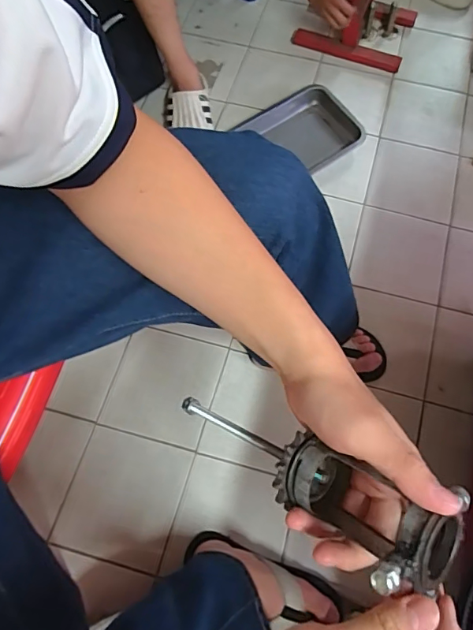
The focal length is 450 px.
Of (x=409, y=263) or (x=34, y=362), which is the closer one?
(x=34, y=362)

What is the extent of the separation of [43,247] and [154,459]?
57.1 centimetres

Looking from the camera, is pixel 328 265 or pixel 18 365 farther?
pixel 328 265

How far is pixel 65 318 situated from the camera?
0.440m

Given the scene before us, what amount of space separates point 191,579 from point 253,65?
110.0 centimetres

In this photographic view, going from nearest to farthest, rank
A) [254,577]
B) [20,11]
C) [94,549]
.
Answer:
[20,11]
[254,577]
[94,549]

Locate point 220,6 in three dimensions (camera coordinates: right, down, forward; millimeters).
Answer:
(-42, -831, 1126)

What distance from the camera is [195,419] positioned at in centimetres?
90.6

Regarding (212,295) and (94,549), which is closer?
(212,295)

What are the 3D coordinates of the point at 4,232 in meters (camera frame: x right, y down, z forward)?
(-0.196, -0.076, 0.414)

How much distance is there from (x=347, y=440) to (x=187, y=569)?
0.533m

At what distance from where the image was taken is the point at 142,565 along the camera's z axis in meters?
0.852

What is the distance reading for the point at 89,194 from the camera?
0.342 m

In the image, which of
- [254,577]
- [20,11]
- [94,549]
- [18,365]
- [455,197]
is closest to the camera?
[20,11]

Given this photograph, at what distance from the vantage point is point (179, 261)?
33.3 cm

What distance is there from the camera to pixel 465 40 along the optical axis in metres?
1.043

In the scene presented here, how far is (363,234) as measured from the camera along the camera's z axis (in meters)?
0.958

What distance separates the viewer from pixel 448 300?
890mm

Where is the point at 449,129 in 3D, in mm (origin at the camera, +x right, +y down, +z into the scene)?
(516, -450, 973)

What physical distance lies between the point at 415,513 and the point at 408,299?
0.723 meters

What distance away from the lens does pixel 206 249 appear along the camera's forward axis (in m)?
0.329

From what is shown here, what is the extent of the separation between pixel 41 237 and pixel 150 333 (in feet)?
1.800

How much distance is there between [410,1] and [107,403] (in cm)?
125.6
